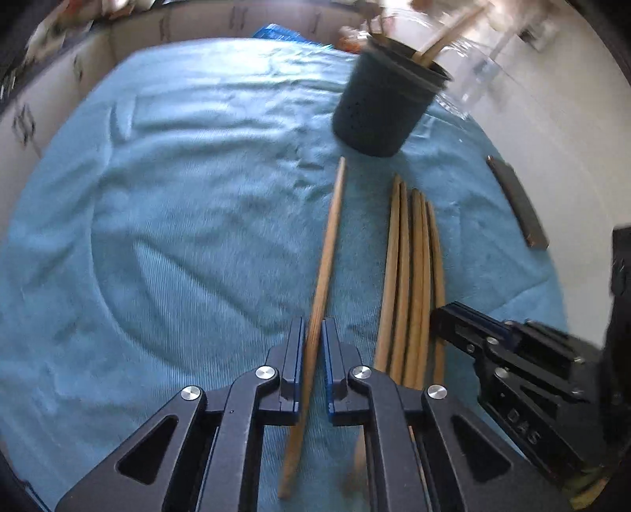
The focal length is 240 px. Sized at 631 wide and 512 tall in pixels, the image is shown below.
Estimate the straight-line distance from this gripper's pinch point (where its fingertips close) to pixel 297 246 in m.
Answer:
0.05

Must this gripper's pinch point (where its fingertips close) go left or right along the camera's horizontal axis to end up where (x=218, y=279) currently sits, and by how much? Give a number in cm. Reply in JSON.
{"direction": "left", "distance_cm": 5.4}

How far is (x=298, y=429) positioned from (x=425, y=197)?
0.21 m

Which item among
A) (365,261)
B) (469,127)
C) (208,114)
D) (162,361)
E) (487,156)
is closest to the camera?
(162,361)

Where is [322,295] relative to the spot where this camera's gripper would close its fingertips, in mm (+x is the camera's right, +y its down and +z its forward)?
(5, -16, 7)

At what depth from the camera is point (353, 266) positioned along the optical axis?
6.06 inches

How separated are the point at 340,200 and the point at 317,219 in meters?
0.03

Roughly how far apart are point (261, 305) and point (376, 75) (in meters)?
0.18

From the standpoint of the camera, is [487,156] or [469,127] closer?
[487,156]

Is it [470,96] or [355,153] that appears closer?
[355,153]

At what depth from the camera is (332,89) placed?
247mm

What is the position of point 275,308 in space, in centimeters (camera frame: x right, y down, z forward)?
(-2.1, 2.5, 13.1)

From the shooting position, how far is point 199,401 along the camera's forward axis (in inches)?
2.41

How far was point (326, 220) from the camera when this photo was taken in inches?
6.40

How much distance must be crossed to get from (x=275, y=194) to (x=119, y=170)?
0.439 ft

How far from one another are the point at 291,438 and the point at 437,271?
0.490 feet

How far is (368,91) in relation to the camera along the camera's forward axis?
0.15 metres

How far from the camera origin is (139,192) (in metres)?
0.14

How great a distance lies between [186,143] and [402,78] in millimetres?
174

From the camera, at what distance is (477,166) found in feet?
0.89

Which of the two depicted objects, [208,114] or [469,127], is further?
[469,127]

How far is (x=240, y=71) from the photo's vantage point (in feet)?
0.75

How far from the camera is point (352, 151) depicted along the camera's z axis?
0.20 meters

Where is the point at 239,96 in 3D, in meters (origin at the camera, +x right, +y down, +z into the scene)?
(-0.078, -0.175, 0.202)

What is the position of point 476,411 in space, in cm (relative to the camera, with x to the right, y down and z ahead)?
(12.7, 11.6, 13.0)

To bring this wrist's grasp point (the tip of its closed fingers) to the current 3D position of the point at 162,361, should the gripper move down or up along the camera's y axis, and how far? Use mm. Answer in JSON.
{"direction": "down", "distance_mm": 18}

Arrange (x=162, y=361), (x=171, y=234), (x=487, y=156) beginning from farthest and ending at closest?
(x=487, y=156) > (x=171, y=234) > (x=162, y=361)
